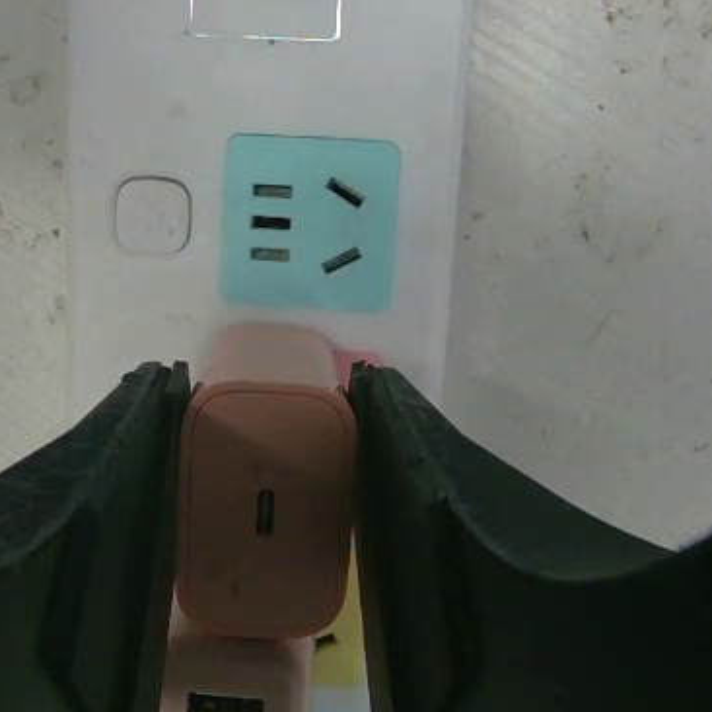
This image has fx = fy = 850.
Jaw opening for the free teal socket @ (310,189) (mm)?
35 millimeters
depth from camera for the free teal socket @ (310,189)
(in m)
0.167 meters
